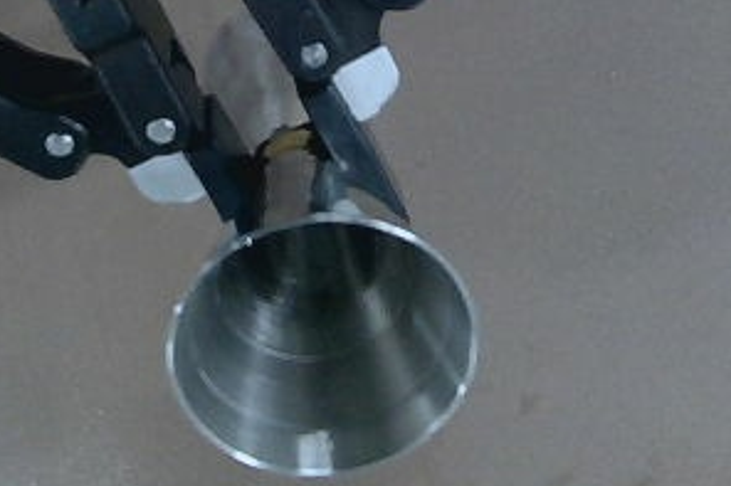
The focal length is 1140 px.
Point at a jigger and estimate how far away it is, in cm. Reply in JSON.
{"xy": [322, 346], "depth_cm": 19.4}
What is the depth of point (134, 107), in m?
0.175
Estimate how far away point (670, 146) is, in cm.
34.2
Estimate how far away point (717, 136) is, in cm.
34.1
